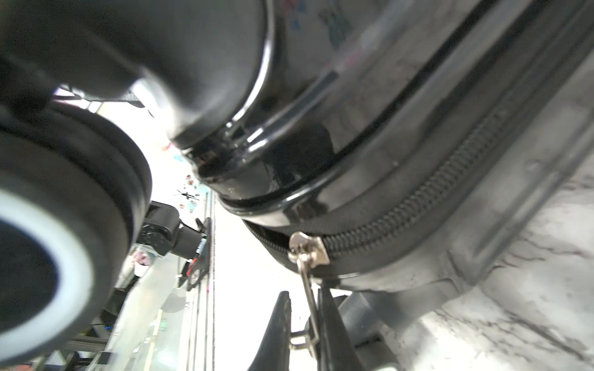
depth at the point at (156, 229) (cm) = 43.0
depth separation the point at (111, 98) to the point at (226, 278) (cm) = 31.0
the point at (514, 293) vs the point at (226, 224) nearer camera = point at (514, 293)
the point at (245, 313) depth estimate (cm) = 29.5
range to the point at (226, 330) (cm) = 30.5
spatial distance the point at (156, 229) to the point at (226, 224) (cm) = 14.0
